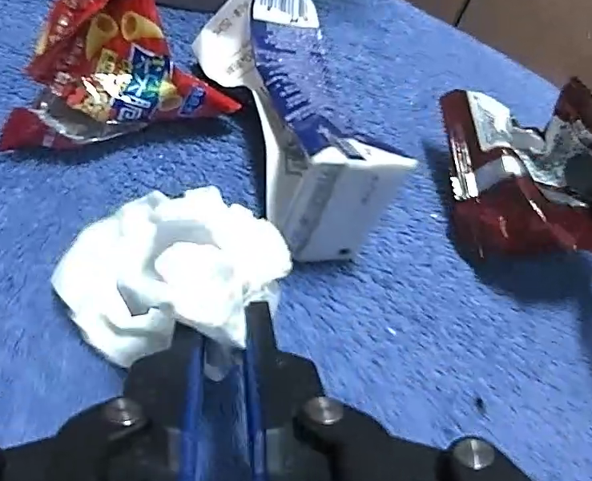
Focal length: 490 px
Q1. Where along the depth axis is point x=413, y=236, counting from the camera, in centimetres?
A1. 21.0 cm.

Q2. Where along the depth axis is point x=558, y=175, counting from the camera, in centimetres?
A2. 21.5 cm.

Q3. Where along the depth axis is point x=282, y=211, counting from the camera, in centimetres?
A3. 16.4 cm.

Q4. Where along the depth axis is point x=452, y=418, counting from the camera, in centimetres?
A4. 16.4 cm.

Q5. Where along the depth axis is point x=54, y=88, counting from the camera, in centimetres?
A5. 16.1 cm.

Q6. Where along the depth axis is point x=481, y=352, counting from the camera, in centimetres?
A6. 18.5 cm.

